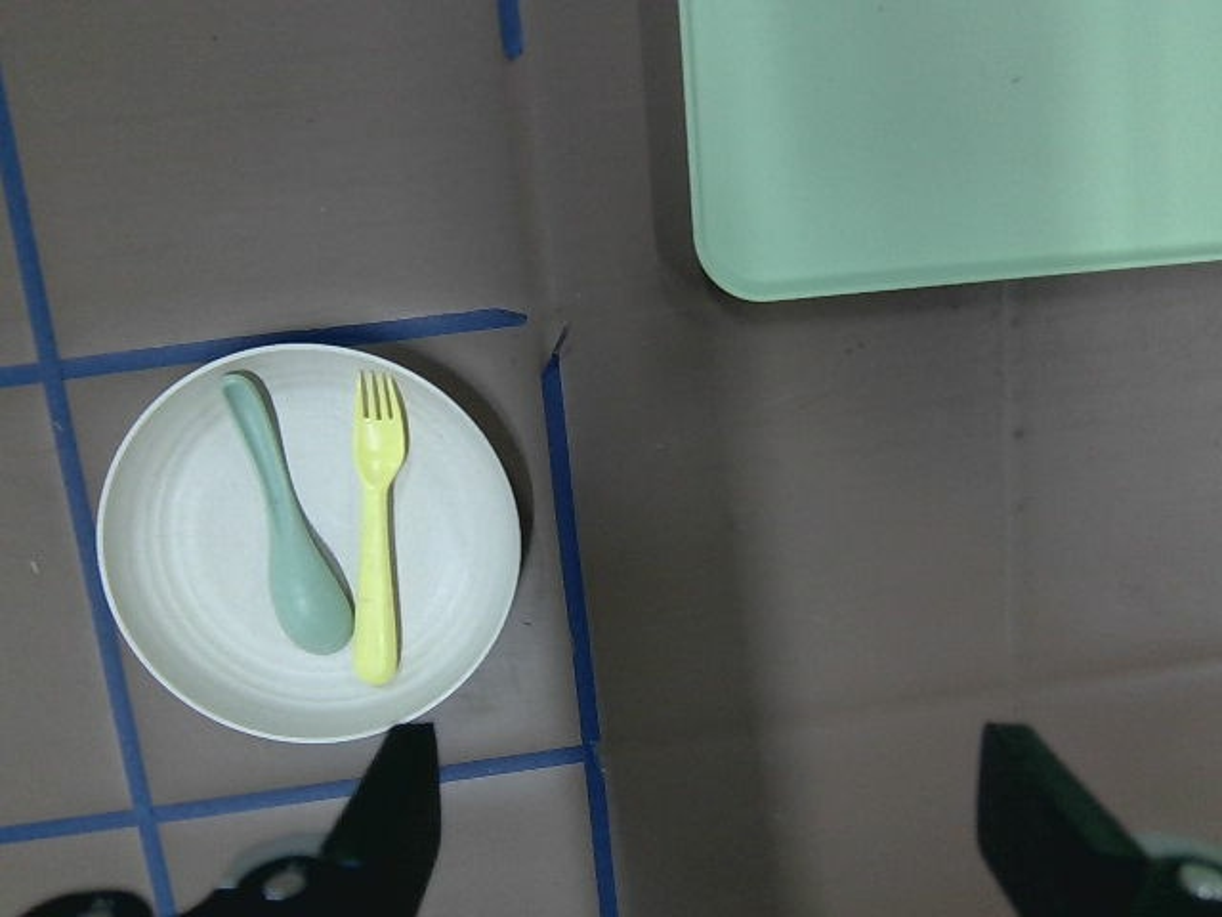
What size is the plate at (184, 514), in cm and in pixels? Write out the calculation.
True size ≈ 20.7 cm
Opposite edges: (98, 543), (520, 543)
Size in the image = 520 - 98 = 422 px
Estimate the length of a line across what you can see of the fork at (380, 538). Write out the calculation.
True size ≈ 16.7 cm
Opposite edges: (380, 373), (380, 684)
Size in the image = 684 - 373 = 311 px
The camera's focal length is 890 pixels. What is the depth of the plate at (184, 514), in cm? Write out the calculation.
Distance from the camera = focal length × true size / size in the image = 890 × 20.7 / 422 = 43.7 cm
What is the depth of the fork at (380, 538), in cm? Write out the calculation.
Distance from the camera = focal length × true size / size in the image = 890 × 16.7 / 311 = 47.8 cm
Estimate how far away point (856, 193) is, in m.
0.458
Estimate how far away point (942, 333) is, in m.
0.478
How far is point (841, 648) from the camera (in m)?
0.509
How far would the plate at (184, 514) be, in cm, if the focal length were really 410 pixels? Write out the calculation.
Distance from the camera = focal length × true size / size in the image = 410 × 20.7 / 422 = 20.1 cm
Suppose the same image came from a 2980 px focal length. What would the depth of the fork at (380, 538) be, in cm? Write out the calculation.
Distance from the camera = focal length × true size / size in the image = 2980 × 16.7 / 311 = 160.0 cm
